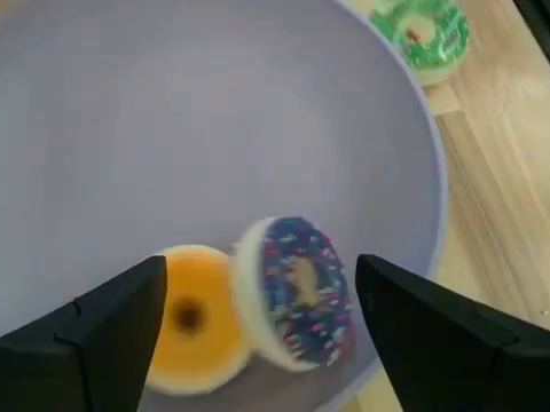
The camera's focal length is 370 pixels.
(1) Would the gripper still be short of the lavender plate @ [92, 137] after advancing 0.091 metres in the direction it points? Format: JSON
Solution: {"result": false}
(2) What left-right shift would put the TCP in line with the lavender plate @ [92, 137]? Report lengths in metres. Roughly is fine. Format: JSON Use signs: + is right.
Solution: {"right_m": -0.07}
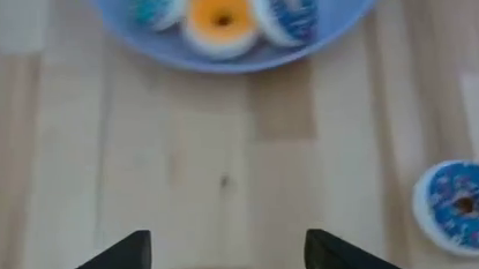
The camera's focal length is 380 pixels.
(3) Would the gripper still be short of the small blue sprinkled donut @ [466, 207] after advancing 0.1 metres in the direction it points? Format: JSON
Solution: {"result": false}
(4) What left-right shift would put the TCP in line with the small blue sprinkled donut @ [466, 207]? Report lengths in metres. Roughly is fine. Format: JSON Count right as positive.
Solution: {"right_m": 0.12}
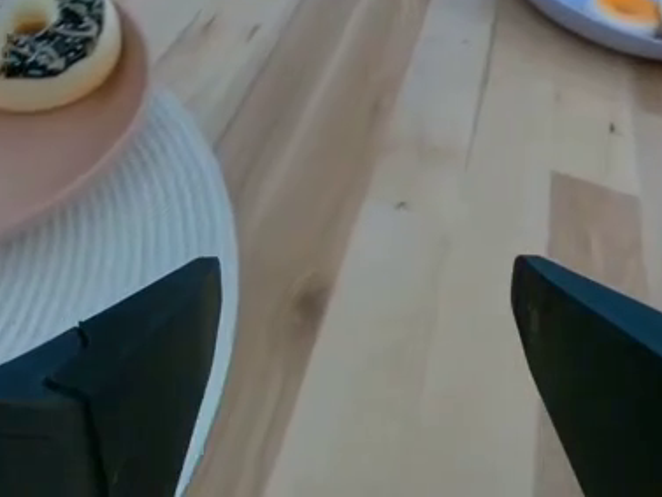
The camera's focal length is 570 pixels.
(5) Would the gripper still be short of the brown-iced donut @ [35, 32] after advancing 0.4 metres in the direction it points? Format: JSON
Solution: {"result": false}
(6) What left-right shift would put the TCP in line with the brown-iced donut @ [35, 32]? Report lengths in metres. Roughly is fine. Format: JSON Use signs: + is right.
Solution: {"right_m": -0.14}
